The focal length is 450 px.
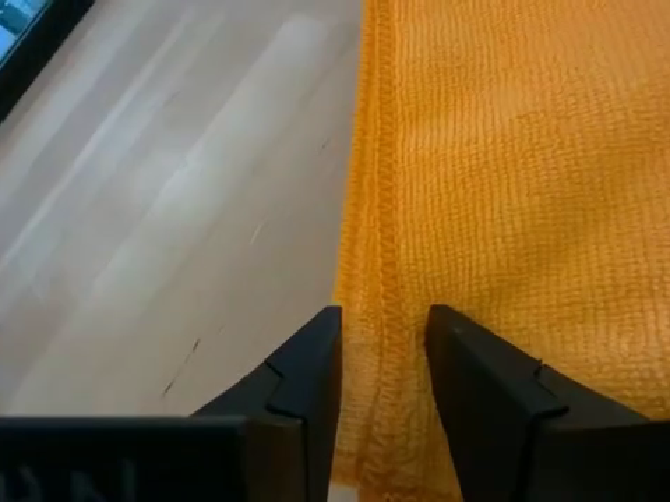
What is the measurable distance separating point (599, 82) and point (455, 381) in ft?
0.280

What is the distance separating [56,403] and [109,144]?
0.128 meters

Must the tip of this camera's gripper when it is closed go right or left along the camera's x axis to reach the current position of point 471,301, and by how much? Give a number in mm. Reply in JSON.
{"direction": "right", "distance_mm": 20}

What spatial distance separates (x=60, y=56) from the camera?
0.321 metres

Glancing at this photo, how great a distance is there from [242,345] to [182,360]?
0.025m

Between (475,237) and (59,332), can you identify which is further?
(59,332)

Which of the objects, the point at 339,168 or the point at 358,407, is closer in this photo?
the point at 358,407

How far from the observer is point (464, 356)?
0.080 meters

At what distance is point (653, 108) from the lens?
0.340 feet

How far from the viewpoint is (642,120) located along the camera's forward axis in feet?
0.340

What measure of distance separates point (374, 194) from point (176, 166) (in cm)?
10.1

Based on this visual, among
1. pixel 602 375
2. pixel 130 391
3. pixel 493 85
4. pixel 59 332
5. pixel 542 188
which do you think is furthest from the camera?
pixel 59 332

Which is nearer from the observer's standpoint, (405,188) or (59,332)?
(405,188)

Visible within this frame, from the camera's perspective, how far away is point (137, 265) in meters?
0.178

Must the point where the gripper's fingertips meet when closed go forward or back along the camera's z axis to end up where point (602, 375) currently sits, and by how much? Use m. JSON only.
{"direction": "back", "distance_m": 0.023}

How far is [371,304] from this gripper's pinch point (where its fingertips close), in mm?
9

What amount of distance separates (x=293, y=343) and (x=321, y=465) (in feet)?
0.070

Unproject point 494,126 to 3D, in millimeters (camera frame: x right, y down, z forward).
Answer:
(44, -34, 122)

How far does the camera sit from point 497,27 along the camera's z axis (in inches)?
5.46

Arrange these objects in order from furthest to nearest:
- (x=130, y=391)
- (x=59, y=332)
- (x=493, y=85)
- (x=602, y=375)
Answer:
(x=59, y=332), (x=130, y=391), (x=493, y=85), (x=602, y=375)

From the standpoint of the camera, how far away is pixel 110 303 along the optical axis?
6.96 inches

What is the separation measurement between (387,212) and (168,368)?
0.087m

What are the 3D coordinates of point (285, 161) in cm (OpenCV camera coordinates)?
(-1.7, -3.1, 15.9)

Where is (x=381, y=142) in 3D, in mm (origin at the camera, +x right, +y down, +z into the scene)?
(14, -33, 138)

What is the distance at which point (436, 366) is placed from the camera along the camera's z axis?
9.6cm

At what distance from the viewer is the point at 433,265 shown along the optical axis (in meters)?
0.112

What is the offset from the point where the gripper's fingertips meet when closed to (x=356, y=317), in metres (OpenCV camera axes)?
(-0.006, -0.004, 0.004)
